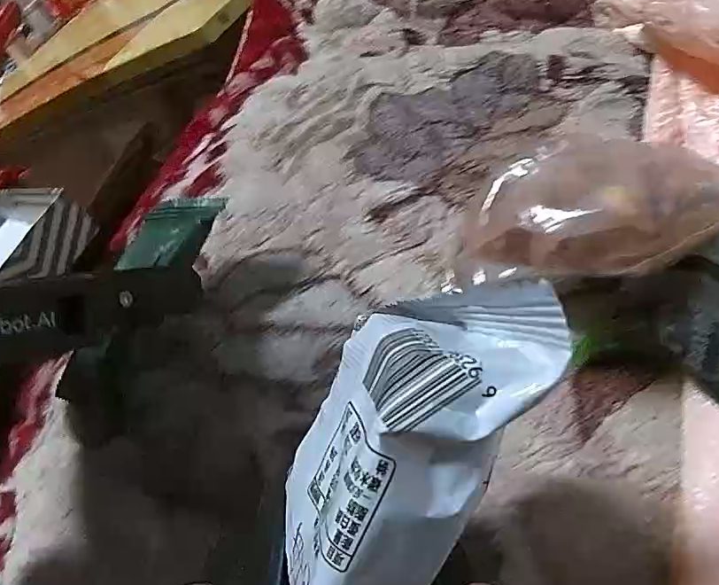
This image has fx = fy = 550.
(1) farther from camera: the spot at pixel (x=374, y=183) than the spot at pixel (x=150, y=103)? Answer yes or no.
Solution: no
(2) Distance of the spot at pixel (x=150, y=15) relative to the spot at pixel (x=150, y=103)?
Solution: about 17 centimetres
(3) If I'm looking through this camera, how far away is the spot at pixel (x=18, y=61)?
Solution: about 117 centimetres
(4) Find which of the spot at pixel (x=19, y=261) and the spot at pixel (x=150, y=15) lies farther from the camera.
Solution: the spot at pixel (x=150, y=15)
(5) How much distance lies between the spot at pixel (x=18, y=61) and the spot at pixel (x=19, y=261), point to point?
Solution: about 131 centimetres
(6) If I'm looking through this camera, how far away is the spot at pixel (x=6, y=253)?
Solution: about 37 centimetres
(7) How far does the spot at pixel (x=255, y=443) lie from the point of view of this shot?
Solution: about 17 centimetres
